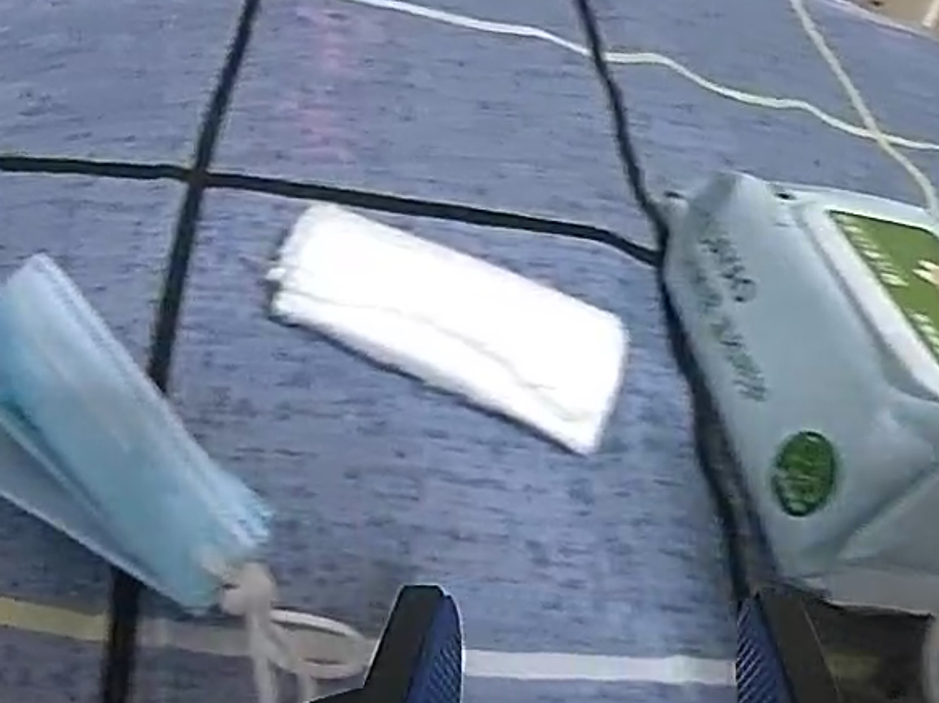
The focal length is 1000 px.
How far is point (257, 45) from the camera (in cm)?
36.9
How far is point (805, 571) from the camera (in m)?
0.267
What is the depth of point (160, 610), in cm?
20.8
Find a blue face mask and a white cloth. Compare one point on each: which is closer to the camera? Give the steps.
Blue face mask: pixel (71, 428), depth: about 19.3 cm
White cloth: pixel (536, 355), depth: about 28.1 cm
Depths: 19.3 < 28.1
Closer to the camera: blue face mask
